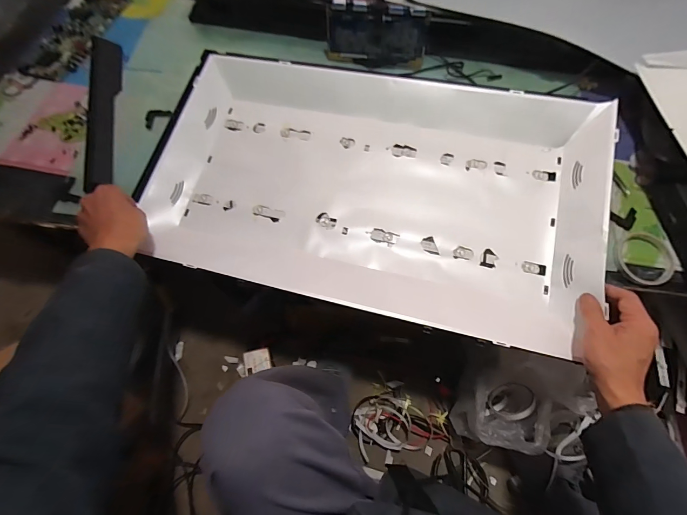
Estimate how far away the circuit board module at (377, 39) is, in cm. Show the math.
Edge pixels: (327, 34), (426, 36)
True span ≈ 19.6 cm
Apparent span = √((426 - 327)² + (36 - 34)²) = 99 px
Focal length ≈ 330 px
Depth = focal length · true span / apparent span = 330 · 19.6 / 99 = 65.3 cm
